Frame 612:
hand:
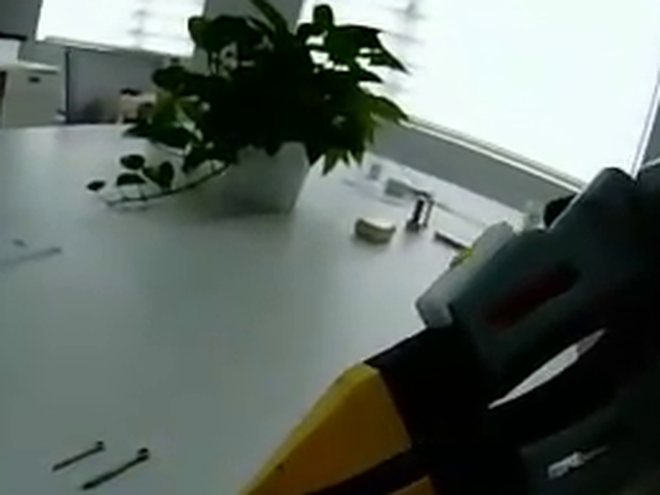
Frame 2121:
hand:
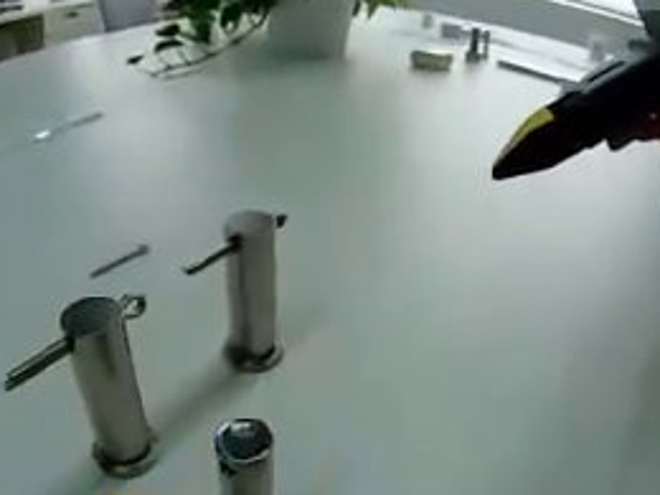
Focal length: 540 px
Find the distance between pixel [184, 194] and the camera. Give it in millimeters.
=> It's about 366 mm away.
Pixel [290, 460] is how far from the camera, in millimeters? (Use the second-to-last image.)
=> Depth: 118 mm.
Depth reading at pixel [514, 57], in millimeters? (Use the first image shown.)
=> 2249 mm, roughly.
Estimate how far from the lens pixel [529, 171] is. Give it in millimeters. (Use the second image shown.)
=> 276 mm, roughly.
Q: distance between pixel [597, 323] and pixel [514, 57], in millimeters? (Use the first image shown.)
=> My estimate is 2431 mm.
